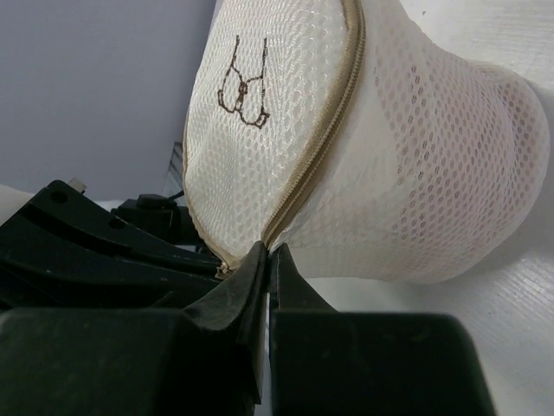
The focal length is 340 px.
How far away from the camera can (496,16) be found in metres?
0.23

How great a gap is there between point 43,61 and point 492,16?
0.68 metres

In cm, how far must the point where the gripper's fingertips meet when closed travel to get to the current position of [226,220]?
3.0

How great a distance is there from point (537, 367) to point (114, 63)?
744 mm

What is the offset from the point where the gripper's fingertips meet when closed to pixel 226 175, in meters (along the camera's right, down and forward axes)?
(-0.022, -0.033, 0.016)

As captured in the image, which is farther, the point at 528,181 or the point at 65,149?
the point at 65,149

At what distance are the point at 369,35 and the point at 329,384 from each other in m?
0.12

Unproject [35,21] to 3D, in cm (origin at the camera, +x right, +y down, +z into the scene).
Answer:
(-41.3, -30.7, 56.1)

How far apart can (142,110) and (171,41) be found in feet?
0.49

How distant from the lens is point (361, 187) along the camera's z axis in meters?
0.13

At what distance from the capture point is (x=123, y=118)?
0.69 metres

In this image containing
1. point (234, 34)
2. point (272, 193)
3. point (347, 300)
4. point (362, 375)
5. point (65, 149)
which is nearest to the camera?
point (362, 375)

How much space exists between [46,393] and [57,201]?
184 mm

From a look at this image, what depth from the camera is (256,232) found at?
14.5cm

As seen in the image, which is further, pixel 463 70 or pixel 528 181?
pixel 528 181

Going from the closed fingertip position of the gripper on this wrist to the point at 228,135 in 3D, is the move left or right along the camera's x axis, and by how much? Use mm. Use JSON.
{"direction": "left", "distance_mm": 21}

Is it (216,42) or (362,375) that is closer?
(362,375)

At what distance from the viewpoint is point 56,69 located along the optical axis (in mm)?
604

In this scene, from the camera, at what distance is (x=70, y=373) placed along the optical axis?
30mm

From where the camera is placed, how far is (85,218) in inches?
7.16

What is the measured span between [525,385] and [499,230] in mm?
94

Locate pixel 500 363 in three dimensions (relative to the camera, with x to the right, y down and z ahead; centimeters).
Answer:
(13.6, 9.8, 21.1)

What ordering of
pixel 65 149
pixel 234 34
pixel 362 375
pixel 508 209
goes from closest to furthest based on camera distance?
pixel 362 375 → pixel 234 34 → pixel 508 209 → pixel 65 149

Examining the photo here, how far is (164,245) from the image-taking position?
183mm

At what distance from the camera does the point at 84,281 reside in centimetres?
16.4

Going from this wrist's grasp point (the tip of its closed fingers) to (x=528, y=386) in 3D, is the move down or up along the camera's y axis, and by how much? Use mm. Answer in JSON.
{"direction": "down", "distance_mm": 88}

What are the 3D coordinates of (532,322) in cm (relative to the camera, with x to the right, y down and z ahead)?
(14.7, 6.9, 19.8)
